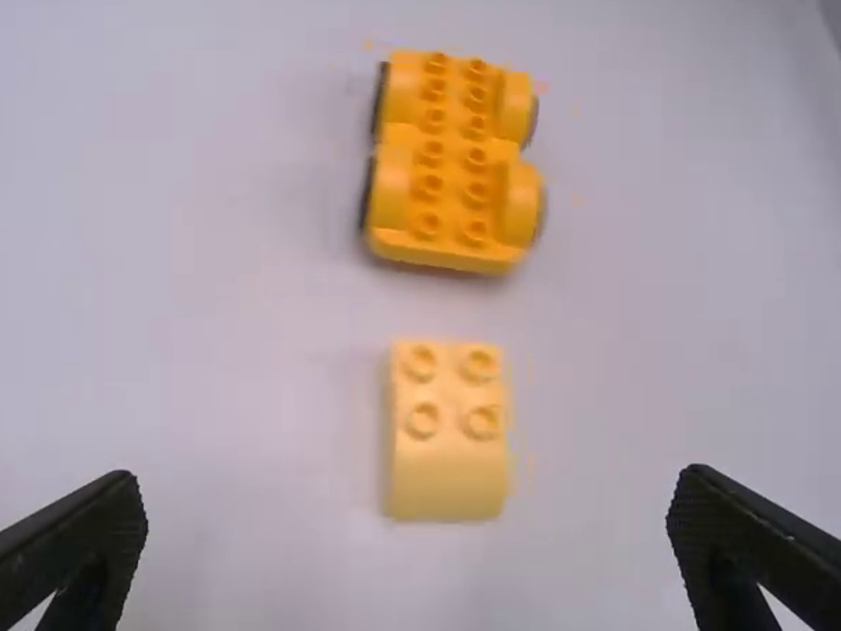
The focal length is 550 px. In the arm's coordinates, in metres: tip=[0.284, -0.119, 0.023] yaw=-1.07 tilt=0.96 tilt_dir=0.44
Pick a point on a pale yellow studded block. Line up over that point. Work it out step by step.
Pale yellow studded block: at (448, 433)
Where the gripper would land: (389, 536)
Offset right in the picture ≈ 0.015 m
Offset up in the picture ≈ 0.023 m
Picture right, in the arm's axes = (cos(yaw), sin(yaw)) = (cos(-1.07), sin(-1.07)) = (0.480, -0.877)
Picture up, in the arm's axes = (-sin(yaw), cos(yaw)) = (0.877, 0.480)
Move = offset right * picture right + offset up * picture up = 0.015 * (0.480, -0.877) + 0.023 * (0.877, 0.480) = (0.027, -0.002) m
Target = tip + move = (0.284, -0.119) + (0.027, -0.002) = (0.311, -0.121) m
Distance to move = sqrt(0.027^2 + (-0.002)^2) = 0.027 m
Lined up before moving (within 0.02 m)? 0.027 >= 0.02, so no
